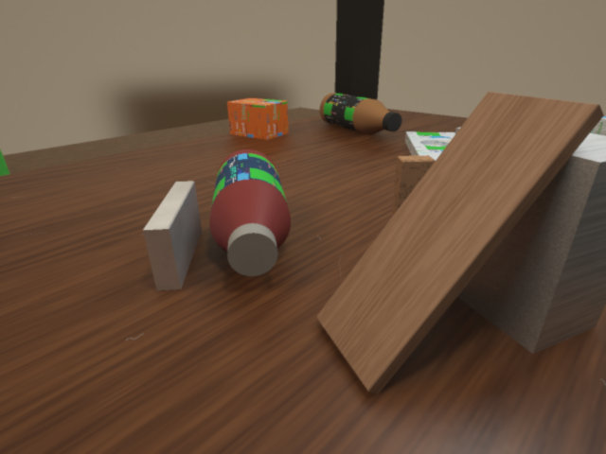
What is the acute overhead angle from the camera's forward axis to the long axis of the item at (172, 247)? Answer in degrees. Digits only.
5
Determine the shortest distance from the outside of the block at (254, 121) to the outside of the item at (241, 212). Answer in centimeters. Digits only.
29.0
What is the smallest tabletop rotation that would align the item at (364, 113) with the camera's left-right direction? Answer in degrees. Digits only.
61
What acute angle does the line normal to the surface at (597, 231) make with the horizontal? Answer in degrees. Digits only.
0
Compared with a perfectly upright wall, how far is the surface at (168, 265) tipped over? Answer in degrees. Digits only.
0
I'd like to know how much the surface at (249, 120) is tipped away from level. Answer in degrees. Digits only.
90
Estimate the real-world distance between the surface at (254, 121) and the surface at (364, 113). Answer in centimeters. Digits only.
18.5
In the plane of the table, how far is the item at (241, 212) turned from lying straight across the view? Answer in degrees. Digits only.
81
